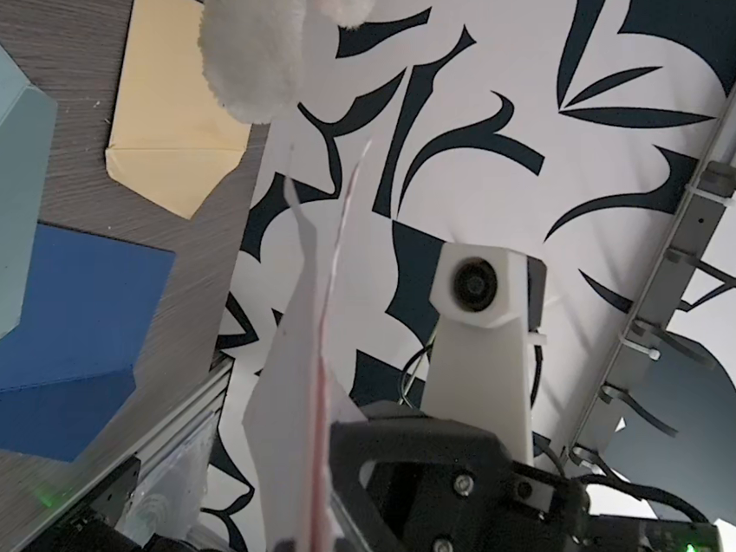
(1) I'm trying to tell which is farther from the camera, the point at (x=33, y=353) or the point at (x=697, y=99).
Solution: the point at (x=697, y=99)
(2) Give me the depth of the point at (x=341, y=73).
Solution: roughly 68.0 cm
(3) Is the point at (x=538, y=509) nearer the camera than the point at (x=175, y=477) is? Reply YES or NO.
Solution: YES
